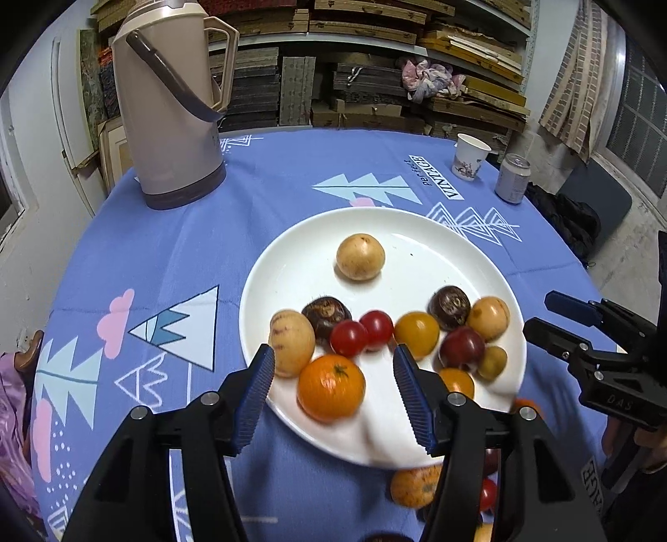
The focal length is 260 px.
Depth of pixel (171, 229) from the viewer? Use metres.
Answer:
From the viewpoint of this photo, pixel (171, 229) is 0.300 meters away.
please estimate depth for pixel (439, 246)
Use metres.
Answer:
The camera is separated from pixel (439, 246) by 0.277 meters.
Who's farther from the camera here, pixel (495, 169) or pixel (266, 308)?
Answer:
In terms of distance to the camera, between pixel (495, 169) and pixel (266, 308) the larger belongs to pixel (495, 169).
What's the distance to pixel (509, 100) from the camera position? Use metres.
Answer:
By my estimate, pixel (509, 100) is 0.964 meters from the camera.
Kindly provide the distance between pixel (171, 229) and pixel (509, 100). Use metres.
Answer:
The distance of pixel (171, 229) from pixel (509, 100) is about 1.763 meters.
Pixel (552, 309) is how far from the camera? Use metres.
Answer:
The z-distance from the camera to pixel (552, 309) is 0.165 meters.
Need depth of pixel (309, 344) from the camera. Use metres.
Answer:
In camera coordinates, pixel (309, 344) has a depth of 0.162 meters.
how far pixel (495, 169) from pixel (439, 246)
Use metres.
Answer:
Going straight from pixel (495, 169) to pixel (439, 246) covers 0.450 meters.
